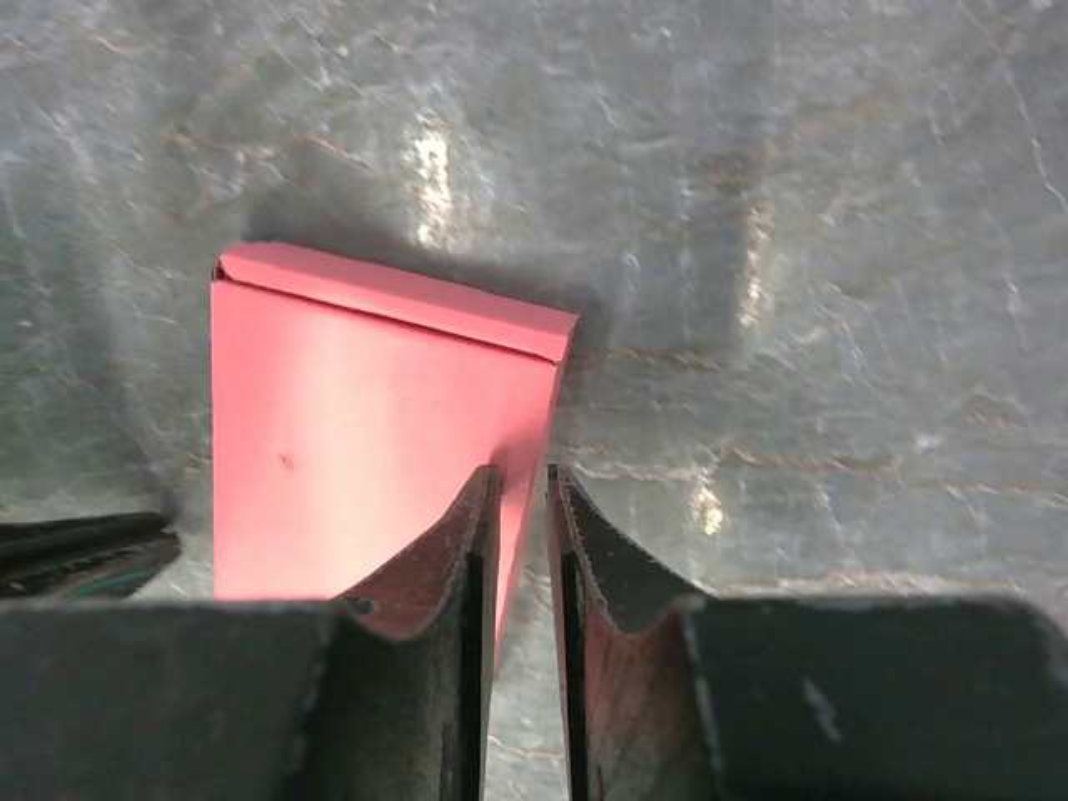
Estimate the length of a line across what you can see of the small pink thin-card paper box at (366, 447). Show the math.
True span ≈ 8.4 cm
Edges: (213, 412), (534, 486)
Span in pixels = √((534 - 213)² + (486 - 412)²) = 329 px
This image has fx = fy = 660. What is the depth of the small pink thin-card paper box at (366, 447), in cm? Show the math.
Depth = focal length × true span / span in pixels = 660 × 8.4 / 329 = 16.9 cm
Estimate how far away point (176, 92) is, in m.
0.16
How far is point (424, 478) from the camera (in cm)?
16.1
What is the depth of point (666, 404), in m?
0.16
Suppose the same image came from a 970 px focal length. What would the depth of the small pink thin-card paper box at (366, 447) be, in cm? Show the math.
Depth = focal length × true span / span in pixels = 970 × 8.4 / 329 = 24.8 cm
